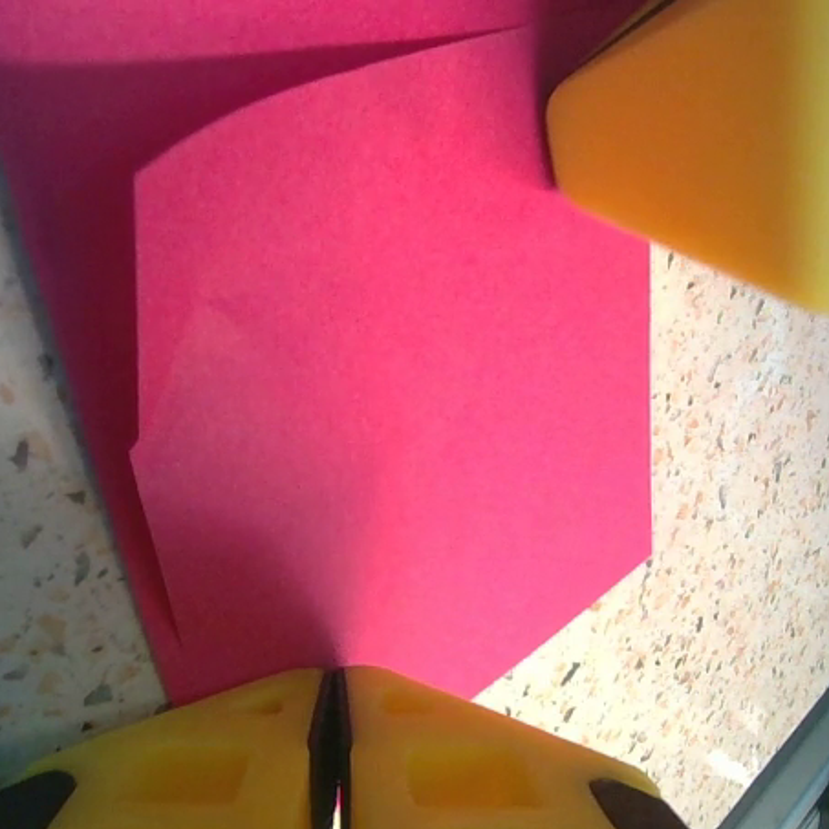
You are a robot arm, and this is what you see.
In the image from the wrist camera, what shift lines the gripper up on the paper at (x=352, y=346)? Roughly is fine.
=> Right: 0.00 m, up: 0.04 m.
